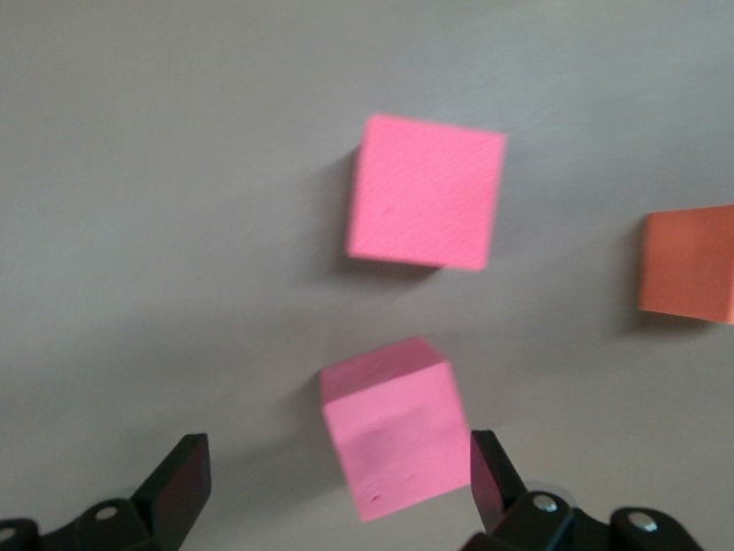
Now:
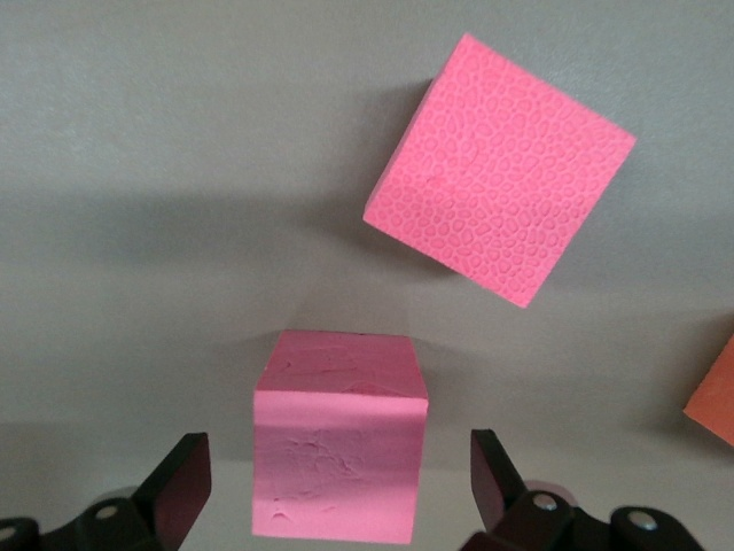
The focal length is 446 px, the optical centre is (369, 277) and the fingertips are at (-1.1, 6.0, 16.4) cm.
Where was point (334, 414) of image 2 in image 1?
[385, 401]
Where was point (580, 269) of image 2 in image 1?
[515, 236]
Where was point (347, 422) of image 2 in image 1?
[397, 402]
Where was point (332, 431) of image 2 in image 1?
[388, 414]
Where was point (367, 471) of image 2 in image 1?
[427, 433]
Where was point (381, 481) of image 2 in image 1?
[439, 437]
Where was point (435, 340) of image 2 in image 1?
[437, 329]
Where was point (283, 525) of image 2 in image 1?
[382, 504]
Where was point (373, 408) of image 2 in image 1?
[412, 383]
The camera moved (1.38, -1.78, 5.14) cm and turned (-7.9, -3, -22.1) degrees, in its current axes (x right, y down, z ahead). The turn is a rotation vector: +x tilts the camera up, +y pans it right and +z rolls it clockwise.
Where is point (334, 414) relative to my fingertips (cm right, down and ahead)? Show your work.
Same point in image 1: (385, 401)
Lens distortion: small
Corrected for the turn = (385, 401) rotated by (7.9, 3, 22.1) degrees = (372, 340)
Disparity in y = 340 - 414 = -74 px
Pixels from centre = 340 - 277 = 63 px
Depth = (focal length * move down - pixels from centre * move ahead) / disparity = (446 * (-1.78) - 63 * 5.14) / (-74) = (-793.88 - 323.82) / (-74) = -1117.7 / (-74) = 15.1 cm
Right of the camera = (x - centre x) * depth / focal length = (334 - 369) * 15.1 / 446 = -1.2 cm
Down from the camera = (y - centre y) * depth / focal length = (414 - 277) * 15.1 / 446 = 4.6 cm
Offset = (right, down, depth) - fingertips = (-1.2, 4.6, 15.1) - (-1.1, 6.0, 16.4) = (-0.1, -1.4, -1.3) cm
Is that point where the fingertips would close? maybe
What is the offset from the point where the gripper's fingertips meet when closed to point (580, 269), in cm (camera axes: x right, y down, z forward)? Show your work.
Same point in image 1: (515, 236)
Lens distortion: small
Corrected for the turn = (515, 236) rotated by (7.9, 3, 22.1) degrees = (560, 238)
Disparity in y = 238 - 269 = -31 px
Pixels from centre = 238 - 277 = -39 px
Depth = (focal length * move down - pixels from centre * move ahead) / disparity = (446 * (-1.78) - (-39) * 5.14) / (-31) = (-793.88 - (-200.46)) / (-31) = -593.42 / (-31) = 19.1 cm
Right of the camera = (x - centre x) * depth / focal length = (580 - 369) * 19.1 / 446 = 9.0 cm
Down from the camera = (y - centre y) * depth / focal length = (269 - 277) * 19.1 / 446 = -0.3 cm
Offset = (right, down, depth) - fingertips = (9.0, -0.3, 19.1) - (-1.1, 6.0, 16.4) = (10.1, -6.3, 2.7) cm
Is that point where the fingertips would close? no
